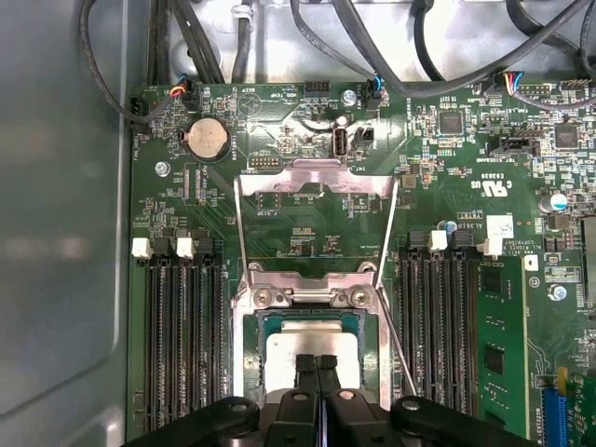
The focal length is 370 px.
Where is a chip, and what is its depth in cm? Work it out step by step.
Location: (565, 132)
Edges: (566, 124), (566, 148)
Apparent span = 148 - 124 = 24 px
Actual span: about 1.2 cm
Distance = focal length * actual span / apparent span = 370 * 1.2 / 24 = 18.5 cm
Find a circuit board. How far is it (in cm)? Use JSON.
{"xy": [489, 325], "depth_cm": 16.3}
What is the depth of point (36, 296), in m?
0.123
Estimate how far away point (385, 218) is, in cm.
18.2
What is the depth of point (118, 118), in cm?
17.9
